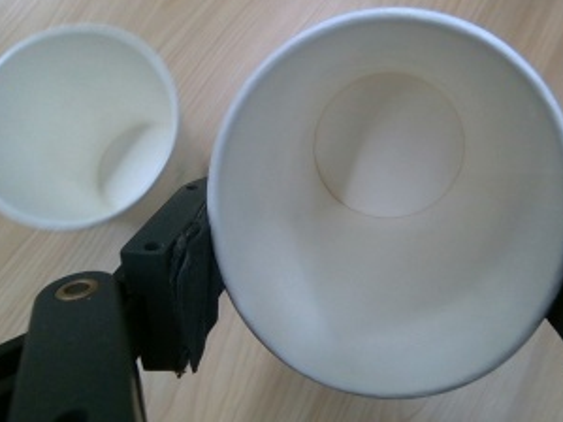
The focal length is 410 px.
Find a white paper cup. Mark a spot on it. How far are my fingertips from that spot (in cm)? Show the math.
Where the fingertips would meet: pixel (364, 203), depth ≈ 11.2 cm
White paper cup: pixel (396, 198), depth ≈ 13.5 cm
Ahead = object depth - fingertip depth = 13.5 - 11.2 = 2.3 cm
Right of the fingertips ≈ 1.3 cm
Down from the fingertips ≈ -0.1 cm
Total distance = sqrt(ahead^2 + right^2 + down^2) = sqrt(2.3^2 + 1.3^2 + (-0.1)^2) = 2.6 cm
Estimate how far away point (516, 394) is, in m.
0.208
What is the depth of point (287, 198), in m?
0.111
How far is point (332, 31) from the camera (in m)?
0.077
